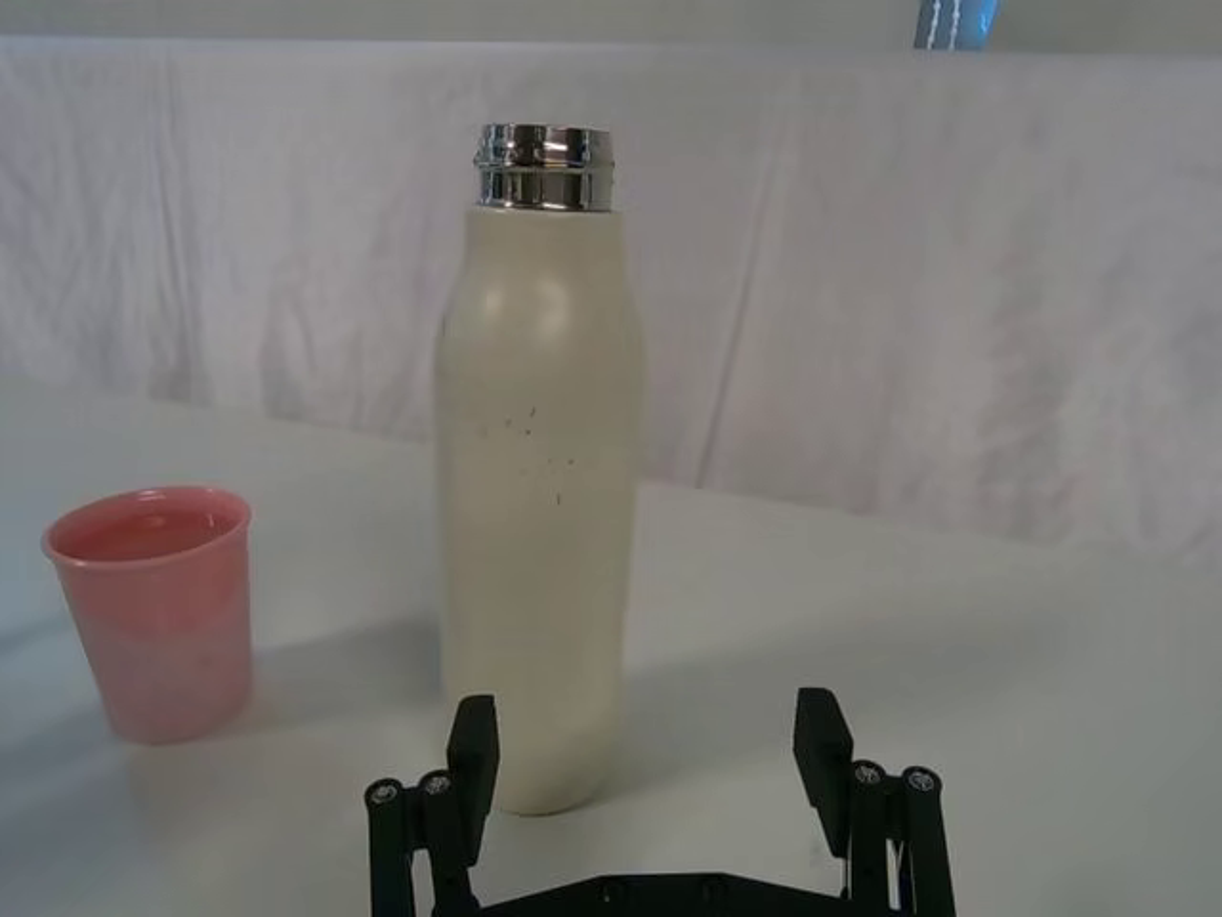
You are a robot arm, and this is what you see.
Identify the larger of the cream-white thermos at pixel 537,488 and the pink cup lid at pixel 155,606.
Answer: cream-white thermos
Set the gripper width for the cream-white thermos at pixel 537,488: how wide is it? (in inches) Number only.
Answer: 2.5
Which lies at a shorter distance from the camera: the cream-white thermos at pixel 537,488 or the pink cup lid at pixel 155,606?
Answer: cream-white thermos
